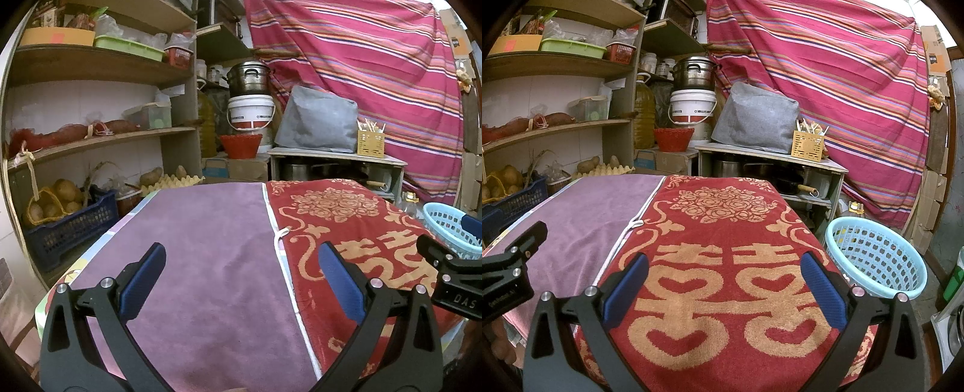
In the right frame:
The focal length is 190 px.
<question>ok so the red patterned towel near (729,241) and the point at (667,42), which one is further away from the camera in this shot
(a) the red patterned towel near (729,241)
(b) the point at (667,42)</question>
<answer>(b) the point at (667,42)</answer>
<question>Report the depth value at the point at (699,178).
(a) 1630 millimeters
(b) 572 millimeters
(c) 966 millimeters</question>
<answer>(b) 572 millimeters</answer>
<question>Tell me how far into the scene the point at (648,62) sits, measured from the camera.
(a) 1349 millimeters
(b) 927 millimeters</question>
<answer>(b) 927 millimeters</answer>
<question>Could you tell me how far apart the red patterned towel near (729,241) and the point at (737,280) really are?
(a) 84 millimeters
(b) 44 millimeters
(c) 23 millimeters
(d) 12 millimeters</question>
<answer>(a) 84 millimeters</answer>
